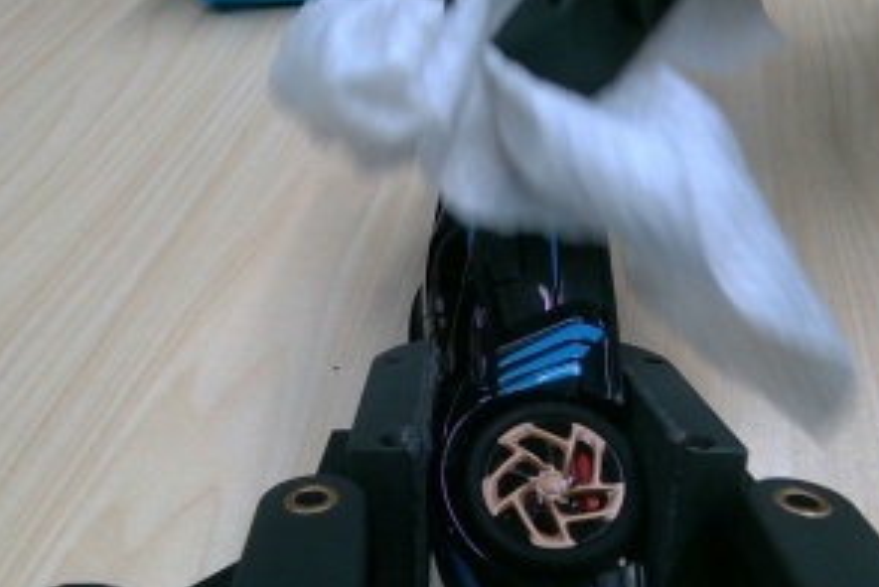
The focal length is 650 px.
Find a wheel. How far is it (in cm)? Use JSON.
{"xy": [552, 499], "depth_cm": 7.6}
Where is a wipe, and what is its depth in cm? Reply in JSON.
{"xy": [615, 165], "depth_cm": 8.7}
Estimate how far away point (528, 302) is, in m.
0.087
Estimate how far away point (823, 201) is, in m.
0.195
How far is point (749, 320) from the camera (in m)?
0.084
